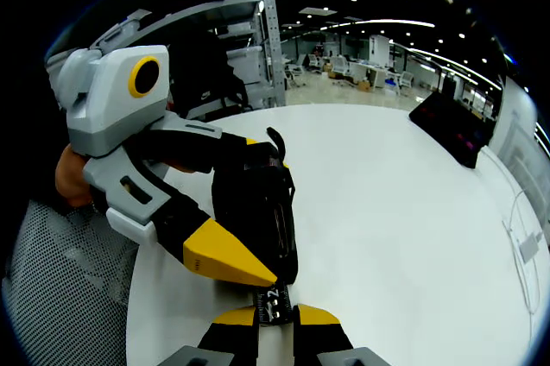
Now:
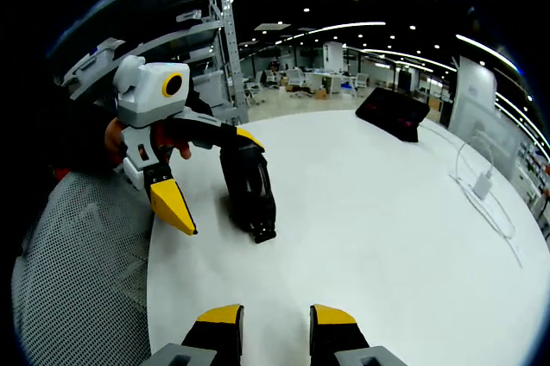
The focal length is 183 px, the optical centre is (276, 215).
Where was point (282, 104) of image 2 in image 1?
[324, 90]
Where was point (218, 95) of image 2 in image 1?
[254, 72]
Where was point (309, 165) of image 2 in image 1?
[351, 183]
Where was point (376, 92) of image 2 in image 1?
[432, 97]
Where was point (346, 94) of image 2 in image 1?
[390, 90]
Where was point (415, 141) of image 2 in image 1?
[473, 167]
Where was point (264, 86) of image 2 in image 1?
[306, 70]
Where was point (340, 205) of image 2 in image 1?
[384, 264]
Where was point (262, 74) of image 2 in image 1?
[305, 57]
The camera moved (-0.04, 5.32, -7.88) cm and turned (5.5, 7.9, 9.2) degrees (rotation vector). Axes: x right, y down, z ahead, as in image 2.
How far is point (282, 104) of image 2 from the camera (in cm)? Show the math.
In image 1: (324, 90)
Lens distortion: too large to triangulate
Depth by eye ≈ 291.3 cm
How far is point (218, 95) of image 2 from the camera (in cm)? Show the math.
In image 1: (254, 72)
Lens distortion: too large to triangulate
Depth by eye ≈ 113.8 cm
